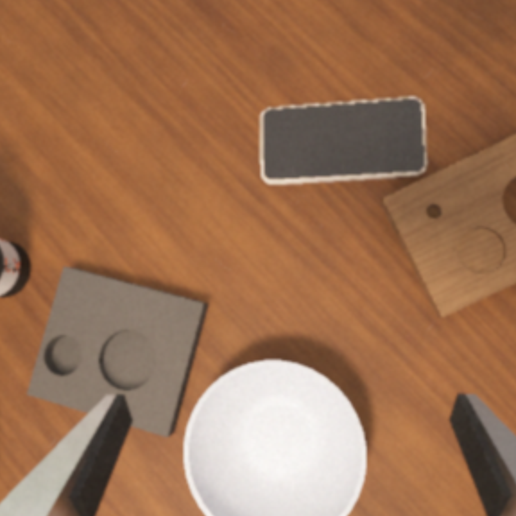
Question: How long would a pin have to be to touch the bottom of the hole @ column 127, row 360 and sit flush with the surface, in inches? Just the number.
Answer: 0.3

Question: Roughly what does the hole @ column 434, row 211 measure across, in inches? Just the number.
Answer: 0.5

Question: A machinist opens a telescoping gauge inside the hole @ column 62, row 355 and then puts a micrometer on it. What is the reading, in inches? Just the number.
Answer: 1.4

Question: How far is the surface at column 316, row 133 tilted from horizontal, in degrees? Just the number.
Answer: 0

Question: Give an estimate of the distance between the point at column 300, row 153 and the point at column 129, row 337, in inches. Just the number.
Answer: 8.9

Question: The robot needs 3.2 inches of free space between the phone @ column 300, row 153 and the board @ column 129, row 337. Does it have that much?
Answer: Yep

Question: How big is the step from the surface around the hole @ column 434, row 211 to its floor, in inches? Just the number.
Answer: 0.4

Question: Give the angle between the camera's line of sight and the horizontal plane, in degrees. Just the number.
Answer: 76

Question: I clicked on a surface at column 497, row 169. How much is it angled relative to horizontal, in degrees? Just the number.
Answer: 0

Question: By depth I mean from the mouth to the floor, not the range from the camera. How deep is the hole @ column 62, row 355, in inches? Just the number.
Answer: 0.5

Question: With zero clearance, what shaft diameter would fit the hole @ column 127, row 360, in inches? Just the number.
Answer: 2.1

